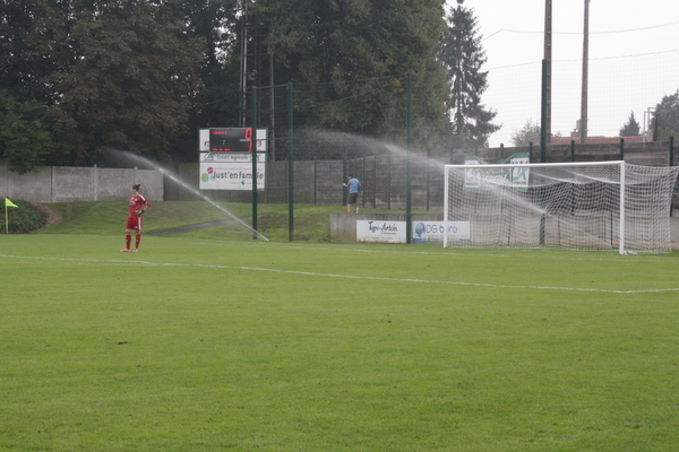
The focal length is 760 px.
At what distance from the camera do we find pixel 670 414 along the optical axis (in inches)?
211

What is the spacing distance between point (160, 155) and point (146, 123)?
8599mm

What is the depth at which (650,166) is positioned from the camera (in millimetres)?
24859

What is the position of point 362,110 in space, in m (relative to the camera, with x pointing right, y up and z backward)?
(1.08, 5.39, -35.19)

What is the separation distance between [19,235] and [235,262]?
19.2m

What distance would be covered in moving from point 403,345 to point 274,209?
1086 inches

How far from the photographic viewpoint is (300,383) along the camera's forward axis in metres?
6.18

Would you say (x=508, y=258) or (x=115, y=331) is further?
(x=508, y=258)

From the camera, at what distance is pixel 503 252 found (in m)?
21.7

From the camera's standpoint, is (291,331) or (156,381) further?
(291,331)

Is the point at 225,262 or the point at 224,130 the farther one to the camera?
the point at 224,130

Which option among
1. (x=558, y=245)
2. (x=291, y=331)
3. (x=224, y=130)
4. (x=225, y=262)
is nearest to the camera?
(x=291, y=331)

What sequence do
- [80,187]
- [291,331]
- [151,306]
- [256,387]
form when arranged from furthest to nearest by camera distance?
1. [80,187]
2. [151,306]
3. [291,331]
4. [256,387]

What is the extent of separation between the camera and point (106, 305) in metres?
10.5

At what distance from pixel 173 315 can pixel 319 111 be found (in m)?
24.4

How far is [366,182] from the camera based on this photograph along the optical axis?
37.2 metres

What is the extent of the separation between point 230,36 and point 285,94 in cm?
3196

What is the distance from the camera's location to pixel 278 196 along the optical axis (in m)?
37.7

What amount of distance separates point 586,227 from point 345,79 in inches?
1125

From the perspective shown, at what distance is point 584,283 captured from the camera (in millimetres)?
13281

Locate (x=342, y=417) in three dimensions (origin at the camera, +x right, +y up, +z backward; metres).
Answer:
(0.02, -1.34, -5.29)

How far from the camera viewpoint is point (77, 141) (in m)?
46.1

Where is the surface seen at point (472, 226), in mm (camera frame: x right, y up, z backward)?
(4389, -19, -25000)
